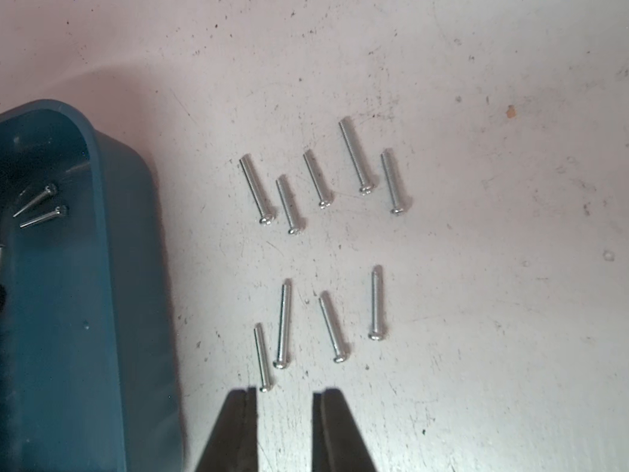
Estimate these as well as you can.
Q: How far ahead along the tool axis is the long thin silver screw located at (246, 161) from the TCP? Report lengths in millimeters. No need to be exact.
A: ~171 mm.
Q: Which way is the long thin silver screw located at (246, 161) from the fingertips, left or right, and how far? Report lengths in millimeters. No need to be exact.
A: 34 mm to the left.
